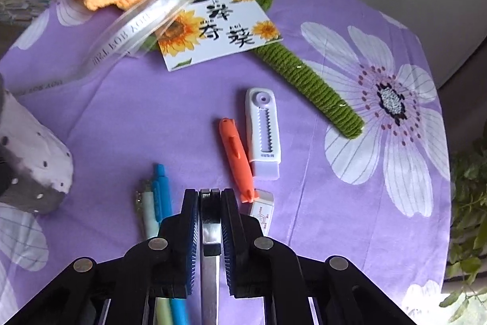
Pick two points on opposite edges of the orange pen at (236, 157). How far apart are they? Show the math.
Real size ≈ 6.7 cm
Endpoints: (224, 117), (251, 202)
Size in pixels = √((251 − 224)² + (202 − 117)²) = 89 px
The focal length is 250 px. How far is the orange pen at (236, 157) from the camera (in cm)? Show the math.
Distance = focal length × real size / size in pixels = 250 × 6.7 / 89 = 18.8 cm
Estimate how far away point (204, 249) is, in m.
0.119
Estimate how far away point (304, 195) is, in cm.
17.5
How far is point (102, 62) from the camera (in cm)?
19.7
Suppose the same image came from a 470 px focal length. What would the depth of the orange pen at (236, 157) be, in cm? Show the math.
Distance = focal length × real size / size in pixels = 470 × 6.7 / 89 = 35.4 cm
